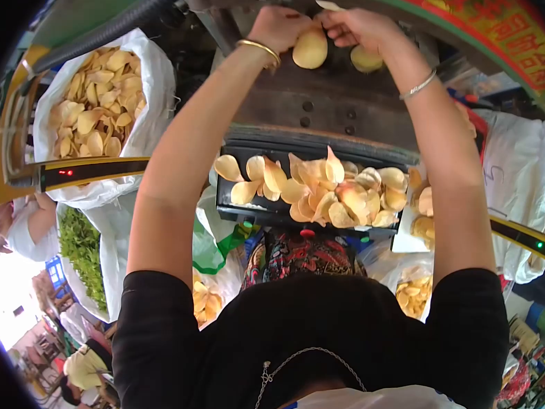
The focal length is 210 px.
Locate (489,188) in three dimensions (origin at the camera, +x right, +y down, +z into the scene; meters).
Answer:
(0.610, -0.052, 0.364)

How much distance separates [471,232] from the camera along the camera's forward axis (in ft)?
0.461

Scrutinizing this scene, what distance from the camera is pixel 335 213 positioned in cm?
49.6

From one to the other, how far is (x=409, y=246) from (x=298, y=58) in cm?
60.6

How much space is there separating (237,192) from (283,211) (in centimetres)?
13.0

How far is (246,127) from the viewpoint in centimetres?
42.4

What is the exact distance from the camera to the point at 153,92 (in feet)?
1.087

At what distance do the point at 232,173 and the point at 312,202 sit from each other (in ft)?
0.706

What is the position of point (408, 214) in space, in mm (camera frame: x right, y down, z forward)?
(403, 28, 542)

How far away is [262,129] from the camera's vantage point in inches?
16.53

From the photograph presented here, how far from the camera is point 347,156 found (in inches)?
18.65

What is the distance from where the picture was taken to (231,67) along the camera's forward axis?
0.201 metres

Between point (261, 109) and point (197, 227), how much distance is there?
437mm

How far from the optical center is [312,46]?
9.57 inches

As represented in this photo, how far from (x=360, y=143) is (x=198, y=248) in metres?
0.568

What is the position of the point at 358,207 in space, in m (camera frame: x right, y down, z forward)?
(0.197, 0.007, 0.462)

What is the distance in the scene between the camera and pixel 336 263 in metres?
0.418
